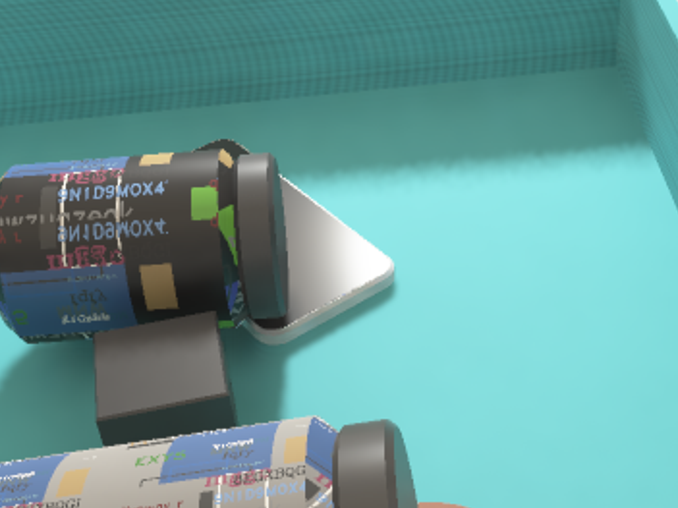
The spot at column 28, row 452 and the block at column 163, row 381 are 77 mm apart.
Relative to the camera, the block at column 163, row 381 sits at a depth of 412 mm.
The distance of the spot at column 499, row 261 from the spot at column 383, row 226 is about 57 mm.
